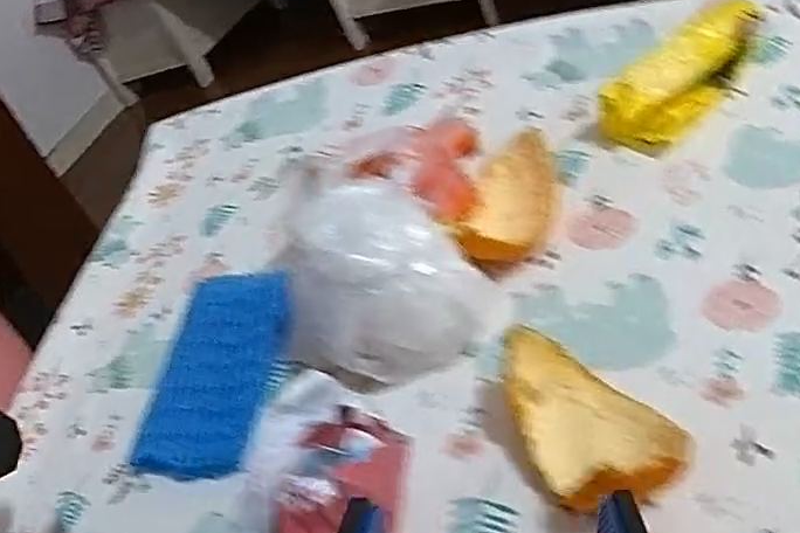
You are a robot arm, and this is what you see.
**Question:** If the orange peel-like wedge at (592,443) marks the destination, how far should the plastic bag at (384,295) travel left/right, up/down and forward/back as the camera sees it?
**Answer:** 5.8 cm to the right, 4.0 cm down and 3.1 cm back

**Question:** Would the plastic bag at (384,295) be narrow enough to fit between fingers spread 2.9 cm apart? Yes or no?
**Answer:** no

